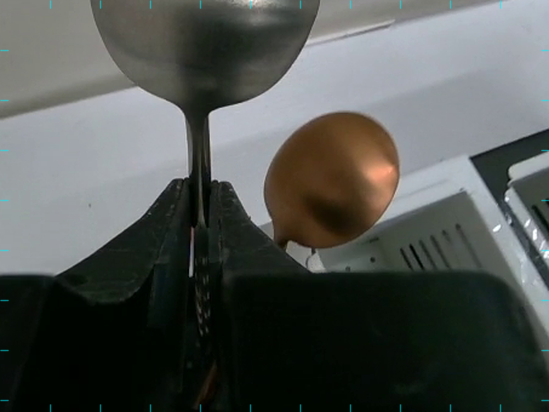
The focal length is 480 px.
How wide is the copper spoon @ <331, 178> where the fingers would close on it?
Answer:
49 mm
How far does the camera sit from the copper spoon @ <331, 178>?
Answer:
160 mm
